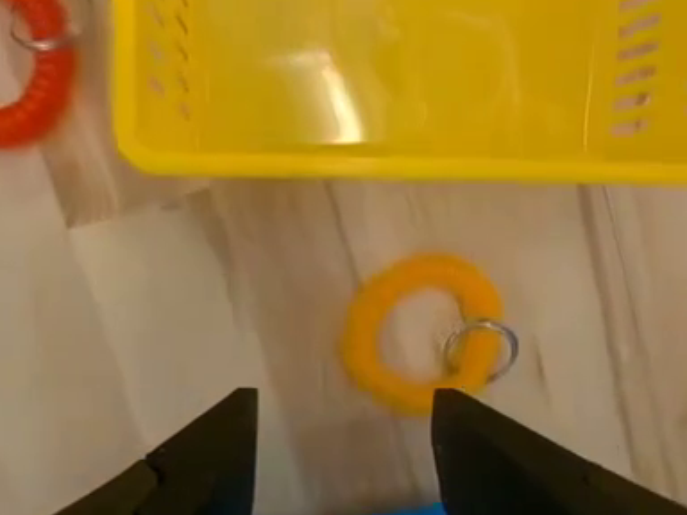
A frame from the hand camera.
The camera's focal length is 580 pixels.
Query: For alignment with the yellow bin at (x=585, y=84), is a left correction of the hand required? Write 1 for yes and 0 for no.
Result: 0
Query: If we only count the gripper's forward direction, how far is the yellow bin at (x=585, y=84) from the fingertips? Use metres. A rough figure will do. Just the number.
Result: 0.10
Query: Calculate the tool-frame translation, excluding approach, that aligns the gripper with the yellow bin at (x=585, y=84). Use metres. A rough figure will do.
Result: 0.08 right and 0.06 up
